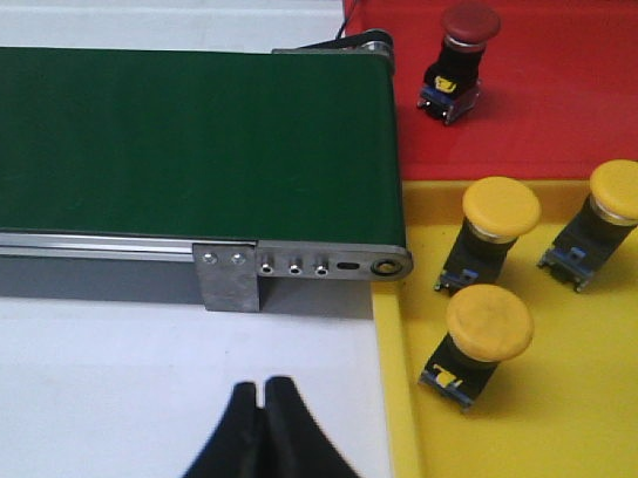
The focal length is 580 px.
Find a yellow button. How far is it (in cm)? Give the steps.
Pixel: (490, 322)
Edges: (447, 323), (533, 323)
Span in the image = 533 - 447 = 86 px
Physical span ~ 3.7 cm
Distance = focal length * physical span / span in the image = 580 * 3.7 / 86 = 25.0 cm
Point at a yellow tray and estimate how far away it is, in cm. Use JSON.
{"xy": [527, 477], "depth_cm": 29.5}
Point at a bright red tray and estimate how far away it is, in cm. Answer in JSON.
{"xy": [556, 111], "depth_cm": 43.2}
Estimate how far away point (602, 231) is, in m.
0.32
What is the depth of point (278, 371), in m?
0.34
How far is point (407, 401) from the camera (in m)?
0.29
